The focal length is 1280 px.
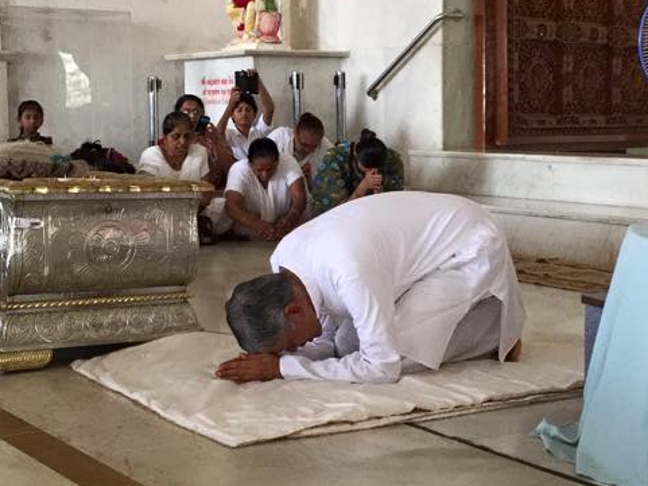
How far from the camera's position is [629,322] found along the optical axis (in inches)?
120

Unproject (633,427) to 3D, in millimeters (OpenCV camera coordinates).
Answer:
(748, 446, 3051)

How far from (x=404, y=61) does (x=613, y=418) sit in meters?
6.85

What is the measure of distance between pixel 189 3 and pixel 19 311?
729cm

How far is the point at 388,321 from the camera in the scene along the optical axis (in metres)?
4.00

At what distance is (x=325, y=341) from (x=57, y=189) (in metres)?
1.10

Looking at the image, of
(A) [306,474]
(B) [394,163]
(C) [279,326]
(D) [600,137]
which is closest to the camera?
(A) [306,474]

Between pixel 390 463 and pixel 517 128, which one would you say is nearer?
pixel 390 463

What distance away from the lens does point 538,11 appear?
960cm

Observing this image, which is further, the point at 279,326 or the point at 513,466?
the point at 279,326

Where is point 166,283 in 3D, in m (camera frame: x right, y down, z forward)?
(-0.61, 0.16, 4.95)

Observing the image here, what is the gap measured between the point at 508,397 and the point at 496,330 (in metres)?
0.50

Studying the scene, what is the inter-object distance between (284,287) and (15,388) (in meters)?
1.12

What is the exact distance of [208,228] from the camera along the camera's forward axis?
28.0ft

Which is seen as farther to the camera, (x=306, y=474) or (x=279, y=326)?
(x=279, y=326)

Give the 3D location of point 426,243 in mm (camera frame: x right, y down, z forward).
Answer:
(341, 0, 4237)

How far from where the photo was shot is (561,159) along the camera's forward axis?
8200mm

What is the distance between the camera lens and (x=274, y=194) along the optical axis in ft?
27.1

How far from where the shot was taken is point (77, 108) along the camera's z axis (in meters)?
10.9

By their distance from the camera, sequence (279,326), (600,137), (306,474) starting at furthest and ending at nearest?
(600,137) > (279,326) > (306,474)

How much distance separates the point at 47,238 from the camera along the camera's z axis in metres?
4.60

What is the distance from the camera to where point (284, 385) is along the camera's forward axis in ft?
13.5

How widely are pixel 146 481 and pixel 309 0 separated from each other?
314 inches
